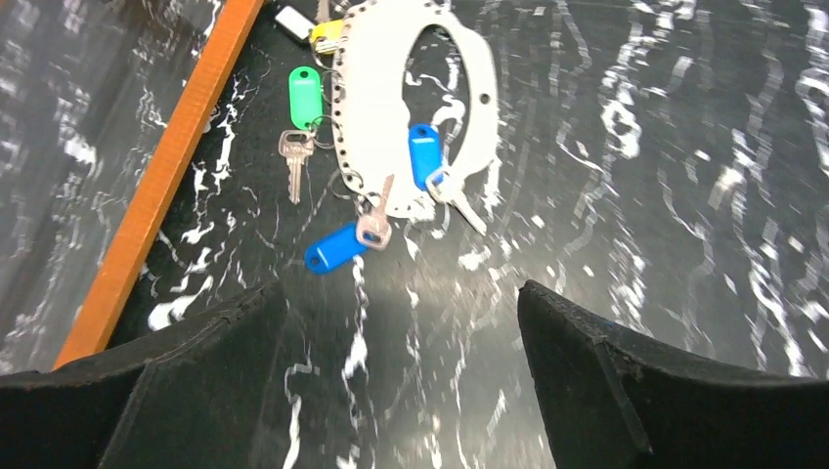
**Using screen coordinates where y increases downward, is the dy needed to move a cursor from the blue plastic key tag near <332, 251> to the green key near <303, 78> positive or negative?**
negative

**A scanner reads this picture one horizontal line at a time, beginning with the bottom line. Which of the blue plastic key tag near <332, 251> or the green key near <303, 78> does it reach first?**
the blue plastic key tag

